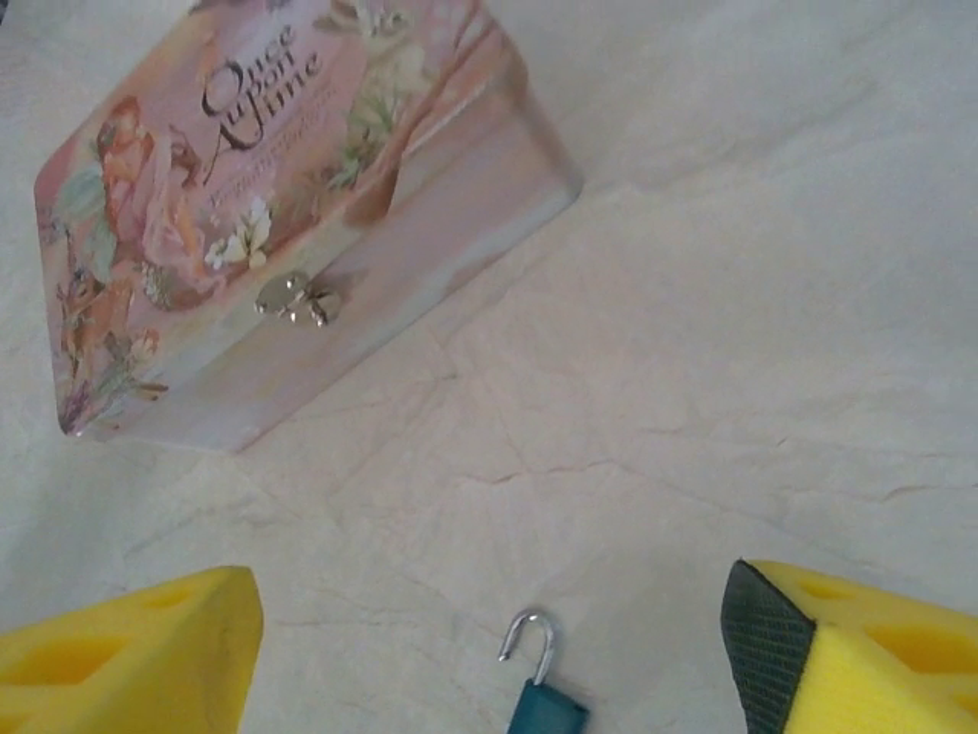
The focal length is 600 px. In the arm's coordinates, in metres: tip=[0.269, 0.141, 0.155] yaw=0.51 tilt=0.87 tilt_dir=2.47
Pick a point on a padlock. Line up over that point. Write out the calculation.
Padlock: at (543, 708)
Going straight down, the gripper lands at: (656, 580)
Gap right in the picture ≈ -0.044 m
Gap up in the picture ≈ -0.044 m
Picture right, in the arm's axes = (cos(yaw), sin(yaw)) = (cos(0.51), sin(0.51)) = (0.873, 0.488)
Picture up, in the arm's axes = (-sin(yaw), cos(yaw)) = (-0.488, 0.873)
Move = gap right * picture right + gap up * picture up = -0.044 * (0.873, 0.488) + (-0.044) * (-0.488, 0.873) = (-0.017, -0.060) m
New position = tip + move = (0.269, 0.141) + (-0.017, -0.060) = (0.252, 0.081) m
Length of the move = sqrt((-0.017)^2 + (-0.060)^2) = 0.062 m
Lined up before moving (within 0.02 m)? 0.062 >= 0.02, so no
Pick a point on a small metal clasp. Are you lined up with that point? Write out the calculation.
Small metal clasp: at (301, 298)
Going straight down, the gripper lands at: (656, 580)
Gap right in the picture ≈ -0.114 m
Gap up in the picture ≈ 0.106 m
Picture right, in the arm's axes = (cos(yaw), sin(yaw)) = (cos(0.51), sin(0.51)) = (0.873, 0.488)
Picture up, in the arm's axes = (-sin(yaw), cos(yaw)) = (-0.488, 0.873)
Move = gap right * picture right + gap up * picture up = -0.114 * (0.873, 0.488) + 0.106 * (-0.488, 0.873) = (-0.151, 0.037) m
New position = tip + move = (0.269, 0.141) + (-0.151, 0.037) = (0.118, 0.178) m
Length of the move = sqrt((-0.151)^2 + 0.037^2) = 0.155 m
Lined up (within 0.02 m)? 0.155 >= 0.02, so no
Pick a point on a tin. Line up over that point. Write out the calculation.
Tin: at (231, 201)
Going straight down, the gripper lands at: (656, 580)
Gap right in the picture ≈ -0.141 m
Gap up in the picture ≈ 0.149 m
Picture right, in the arm's axes = (cos(yaw), sin(yaw)) = (cos(0.51), sin(0.51)) = (0.873, 0.488)
Picture up, in the arm's axes = (-sin(yaw), cos(yaw)) = (-0.488, 0.873)
Move = gap right * picture right + gap up * picture up = -0.141 * (0.873, 0.488) + 0.149 * (-0.488, 0.873) = (-0.196, 0.061) m
New position = tip + move = (0.269, 0.141) + (-0.196, 0.061) = (0.073, 0.202) m
Length of the move = sqrt((-0.196)^2 + 0.061^2) = 0.205 m
Lined up before moving (within 0.02 m)? 0.205 >= 0.02, so no
